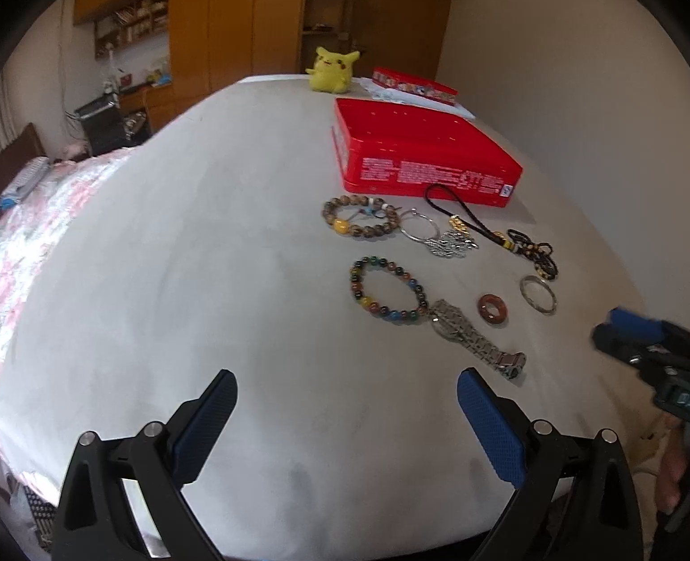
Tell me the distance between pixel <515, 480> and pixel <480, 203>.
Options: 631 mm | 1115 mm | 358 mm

358 mm

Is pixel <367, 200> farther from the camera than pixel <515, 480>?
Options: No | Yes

Yes

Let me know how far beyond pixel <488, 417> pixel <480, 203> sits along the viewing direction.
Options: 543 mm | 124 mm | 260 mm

260 mm

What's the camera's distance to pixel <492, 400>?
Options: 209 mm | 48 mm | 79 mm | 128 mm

79 mm

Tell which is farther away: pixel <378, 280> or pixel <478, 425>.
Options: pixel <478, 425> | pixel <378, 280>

pixel <378, 280>

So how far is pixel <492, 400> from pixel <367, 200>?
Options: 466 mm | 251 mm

251 mm

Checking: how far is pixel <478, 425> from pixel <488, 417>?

9 mm

